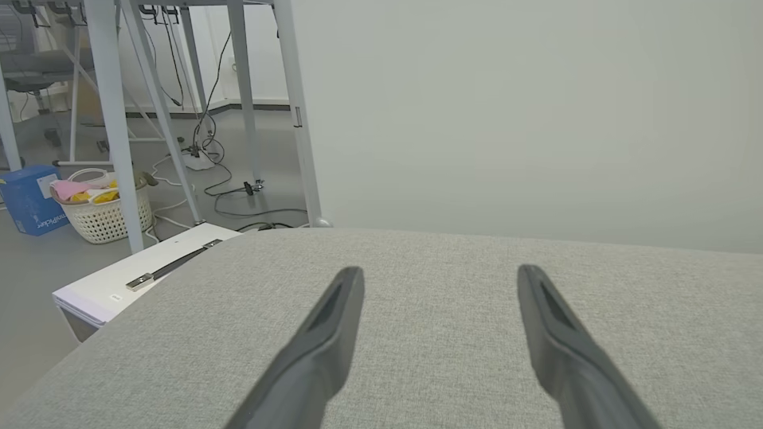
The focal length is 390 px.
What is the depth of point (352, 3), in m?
0.57
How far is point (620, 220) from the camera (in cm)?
65.3
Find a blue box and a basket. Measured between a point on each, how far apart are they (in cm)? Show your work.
Blue box: pixel (37, 212), depth ~ 127.3 cm
Basket: pixel (96, 220), depth ~ 120.1 cm
Offset across the image ~ 28.9 cm
Depth offset = 127.3 - 120.1 = 7.2 cm
Distance = sqrt(offset across the image**2 + depth offset**2) = sqrt(28.9**2 + 7.2**2) = 29.8 cm
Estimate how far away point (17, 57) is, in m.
1.75
